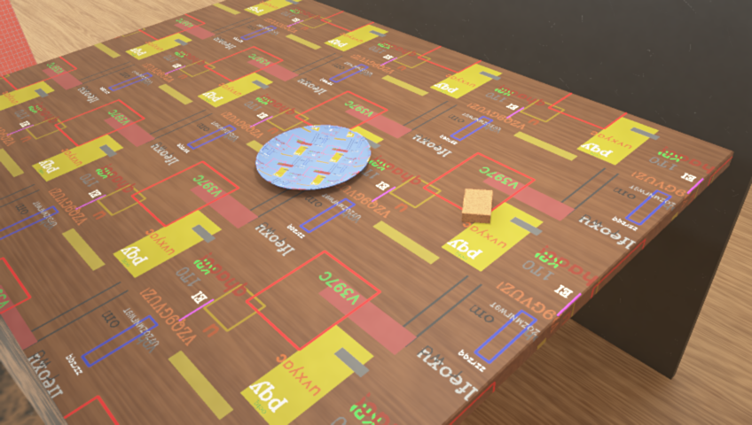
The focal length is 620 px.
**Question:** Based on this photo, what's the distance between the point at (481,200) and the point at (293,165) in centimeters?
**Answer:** 31.8

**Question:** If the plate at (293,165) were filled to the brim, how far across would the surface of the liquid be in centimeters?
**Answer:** 18.3

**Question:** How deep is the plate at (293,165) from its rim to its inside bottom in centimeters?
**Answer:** 1.3

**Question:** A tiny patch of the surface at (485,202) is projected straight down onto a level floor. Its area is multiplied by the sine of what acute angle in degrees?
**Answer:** 90

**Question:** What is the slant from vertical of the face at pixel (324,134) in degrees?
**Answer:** 68

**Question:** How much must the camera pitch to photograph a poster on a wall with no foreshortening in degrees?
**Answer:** 39

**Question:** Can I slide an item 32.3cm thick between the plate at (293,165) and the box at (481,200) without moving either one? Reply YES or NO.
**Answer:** NO

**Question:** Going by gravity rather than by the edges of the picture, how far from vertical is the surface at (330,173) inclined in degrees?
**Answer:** 90

